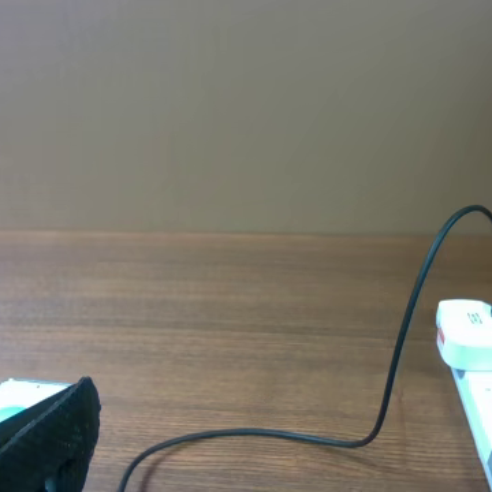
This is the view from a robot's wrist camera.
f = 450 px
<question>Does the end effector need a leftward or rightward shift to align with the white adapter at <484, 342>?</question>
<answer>right</answer>
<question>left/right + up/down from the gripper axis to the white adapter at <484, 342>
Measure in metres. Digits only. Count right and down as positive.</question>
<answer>(0.129, 0.136)</answer>
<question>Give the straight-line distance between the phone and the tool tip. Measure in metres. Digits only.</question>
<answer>0.353</answer>
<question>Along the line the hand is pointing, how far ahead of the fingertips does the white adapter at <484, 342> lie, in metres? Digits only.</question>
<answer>0.205</answer>
